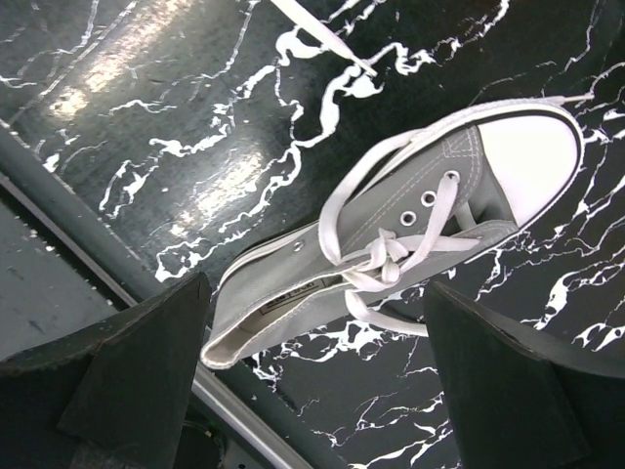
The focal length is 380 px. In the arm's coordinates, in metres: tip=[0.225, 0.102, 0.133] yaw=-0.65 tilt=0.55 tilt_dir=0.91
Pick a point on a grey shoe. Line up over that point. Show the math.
Grey shoe: at (463, 181)
Going straight down, the gripper lands at: (311, 224)
Offset right in the image ≈ 0.083 m
Offset up in the image ≈ 0.029 m
Image right, in the arm's axes = (cos(yaw), sin(yaw)) = (cos(-0.65), sin(-0.65)) = (0.796, -0.605)
Image up, in the arm's axes = (-sin(yaw), cos(yaw)) = (0.605, 0.796)
Move = offset right × image right + offset up × image up = 0.083 × (0.796, -0.605) + 0.029 × (0.605, 0.796) = (0.084, -0.027) m
Goal = tip + move = (0.225, 0.102) + (0.084, -0.027) = (0.309, 0.075) m
Length of the move = √(0.084² + (-0.027)²) = 0.088 m
Lined up before moving (within 0.02 m)? 0.088 ≥ 0.02, so no
